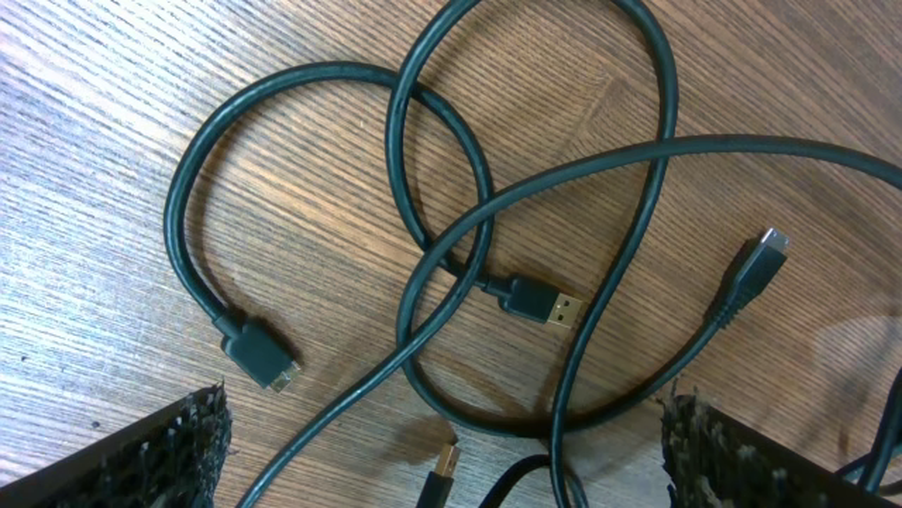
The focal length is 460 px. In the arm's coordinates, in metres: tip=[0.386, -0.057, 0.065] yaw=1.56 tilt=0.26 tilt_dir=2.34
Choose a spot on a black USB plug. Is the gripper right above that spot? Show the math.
Black USB plug: at (255, 350)
Spot straight below the gripper: (413, 299)
Error right in the picture: about -0.054 m
Error up in the picture: about -0.016 m
Picture right, in the arm's axes = (cos(yaw), sin(yaw)) = (cos(1.56), sin(1.56)) = (0.011, 1.000)
Picture up, in the arm's axes = (-sin(yaw), cos(yaw)) = (-1.000, 0.011)
Move = error right * picture right + error up * picture up = -0.054 * (0.011, 1.000) + (-0.016) * (-1.000, 0.011) = (0.015, -0.054) m
Goal = tip + move = (0.386, -0.057) + (0.015, -0.054) = (0.401, -0.111) m
Length of the move = sqrt(0.015^2 + (-0.054)^2) = 0.056 m
Lined up (within 0.02 m)? 0.056 >= 0.02, so no
